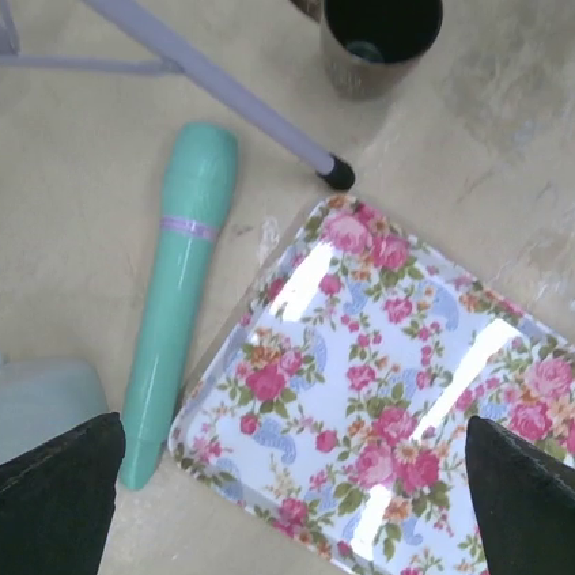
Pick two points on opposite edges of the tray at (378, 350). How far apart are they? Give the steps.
Actual size ≈ 21.7 cm
Edges: (328, 559), (503, 299)
Size in pixels = sqrt((503 - 328)^2 + (559 - 299)^2) = 313 px
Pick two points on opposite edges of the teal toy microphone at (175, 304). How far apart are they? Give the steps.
Actual size ≈ 23.1 cm
Edges: (138, 489), (211, 125)
Size in pixels = sqrt((211 - 138)^2 + (489 - 125)^2) = 371 px
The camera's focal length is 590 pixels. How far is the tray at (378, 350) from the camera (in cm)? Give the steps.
Distance from the camera = focal length * actual size / size in pixels = 590 * 21.7 / 313 = 40.9 cm
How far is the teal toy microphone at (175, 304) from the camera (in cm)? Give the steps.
Distance from the camera = focal length * actual size / size in pixels = 590 * 23.1 / 371 = 36.7 cm
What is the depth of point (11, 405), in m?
0.289
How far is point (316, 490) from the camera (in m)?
0.399
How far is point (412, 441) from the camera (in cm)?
40.3
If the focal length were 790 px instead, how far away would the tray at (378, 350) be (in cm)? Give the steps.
Distance from the camera = focal length * actual size / size in pixels = 790 * 21.7 / 313 = 54.8 cm
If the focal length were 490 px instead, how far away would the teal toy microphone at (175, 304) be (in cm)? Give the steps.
Distance from the camera = focal length * actual size / size in pixels = 490 * 23.1 / 371 = 30.5 cm
